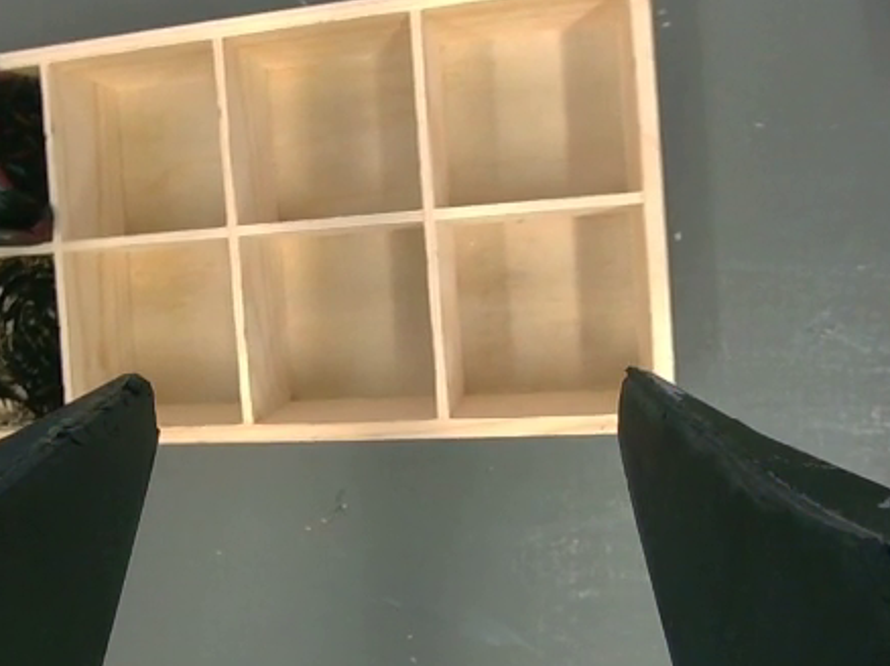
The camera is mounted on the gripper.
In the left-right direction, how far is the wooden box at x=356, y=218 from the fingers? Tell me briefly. 1.0 centimetres left, approximately.
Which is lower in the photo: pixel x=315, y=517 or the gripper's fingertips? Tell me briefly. Pixel x=315, y=517 is lower in the photo.
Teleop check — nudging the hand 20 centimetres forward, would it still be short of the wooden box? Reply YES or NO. NO
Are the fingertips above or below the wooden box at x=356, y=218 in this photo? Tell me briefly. In the photo, the fingertips are below the wooden box at x=356, y=218.
